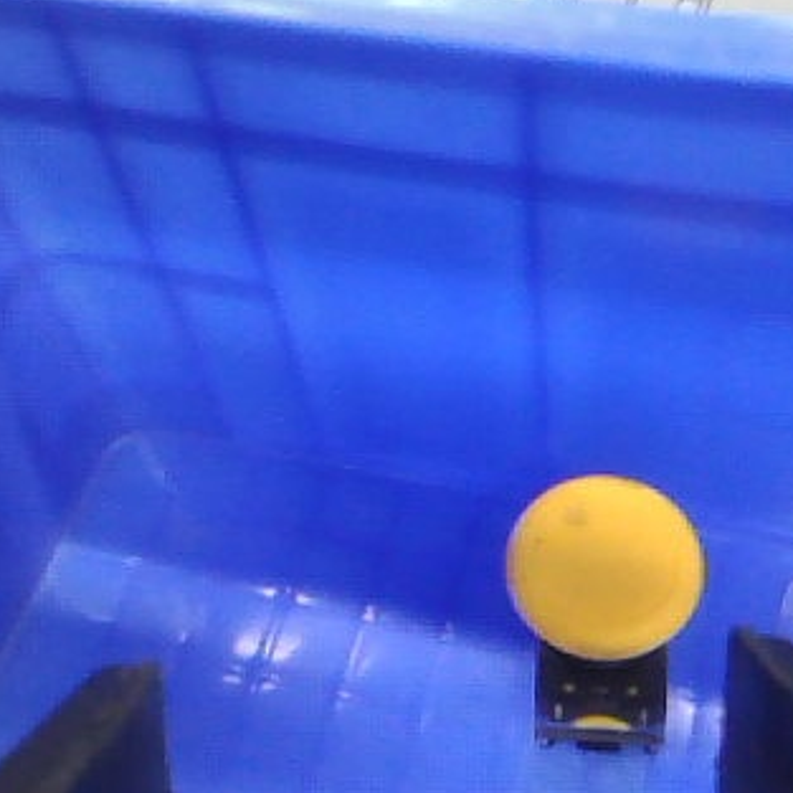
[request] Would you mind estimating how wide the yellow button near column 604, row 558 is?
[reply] 4 centimeters
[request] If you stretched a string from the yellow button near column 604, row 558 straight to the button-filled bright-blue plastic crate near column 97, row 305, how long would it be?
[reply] 15 centimeters
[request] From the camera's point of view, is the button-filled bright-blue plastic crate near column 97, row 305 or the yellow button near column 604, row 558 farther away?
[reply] the button-filled bright-blue plastic crate
